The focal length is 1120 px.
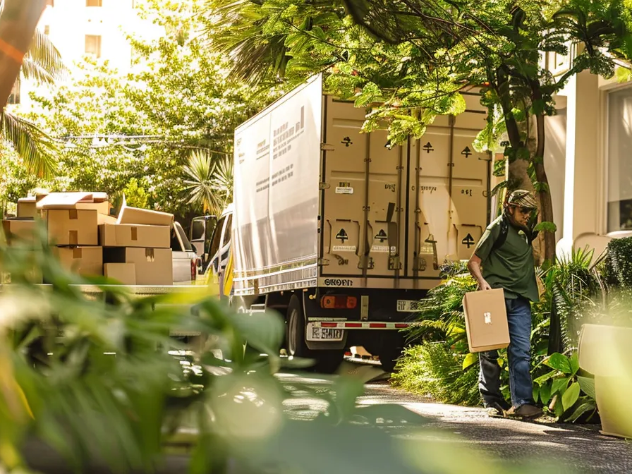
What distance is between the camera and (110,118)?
116ft

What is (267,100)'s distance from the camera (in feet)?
88.6

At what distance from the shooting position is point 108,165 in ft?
118

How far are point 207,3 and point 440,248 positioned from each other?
3.64 metres

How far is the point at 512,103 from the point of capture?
8.59 meters

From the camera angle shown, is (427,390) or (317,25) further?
(427,390)

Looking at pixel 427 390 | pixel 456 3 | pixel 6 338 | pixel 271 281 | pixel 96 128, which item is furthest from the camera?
pixel 96 128

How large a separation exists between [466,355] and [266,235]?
19.3 feet

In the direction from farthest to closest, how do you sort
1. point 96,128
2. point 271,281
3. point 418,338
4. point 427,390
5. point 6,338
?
point 96,128, point 271,281, point 418,338, point 427,390, point 6,338

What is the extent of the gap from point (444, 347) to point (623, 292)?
1.82 meters

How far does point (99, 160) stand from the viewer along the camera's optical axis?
1429 inches

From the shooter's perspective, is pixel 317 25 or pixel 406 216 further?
pixel 406 216

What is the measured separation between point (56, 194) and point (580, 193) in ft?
29.0

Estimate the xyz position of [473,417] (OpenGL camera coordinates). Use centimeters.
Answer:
(107, -124, -760)

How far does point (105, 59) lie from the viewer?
36.1 meters

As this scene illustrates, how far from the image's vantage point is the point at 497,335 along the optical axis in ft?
24.2

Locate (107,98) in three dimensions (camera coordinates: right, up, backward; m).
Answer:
(-6.41, 4.29, -35.71)

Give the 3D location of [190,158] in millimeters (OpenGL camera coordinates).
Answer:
(-3845, 2424, -35237)

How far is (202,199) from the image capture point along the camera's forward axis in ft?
118

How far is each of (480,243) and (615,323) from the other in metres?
7.45

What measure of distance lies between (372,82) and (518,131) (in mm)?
1386

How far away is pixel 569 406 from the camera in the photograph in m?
7.17

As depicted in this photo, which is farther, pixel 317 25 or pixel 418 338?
pixel 418 338
